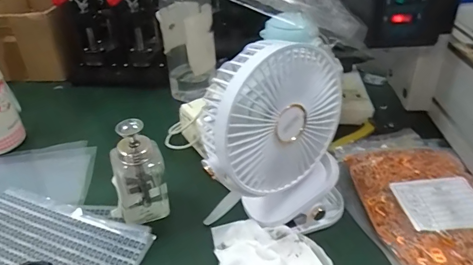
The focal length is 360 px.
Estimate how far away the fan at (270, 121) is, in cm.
36.5
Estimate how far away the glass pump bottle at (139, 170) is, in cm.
40.3
